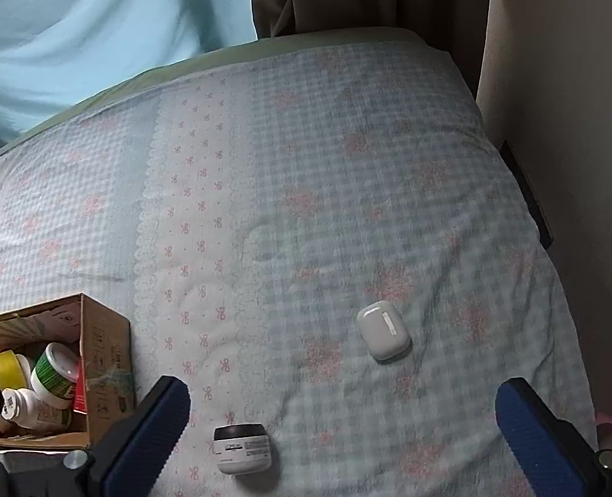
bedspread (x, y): (x=340, y=205)
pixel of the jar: (x=242, y=449)
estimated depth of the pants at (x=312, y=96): can't see any pants
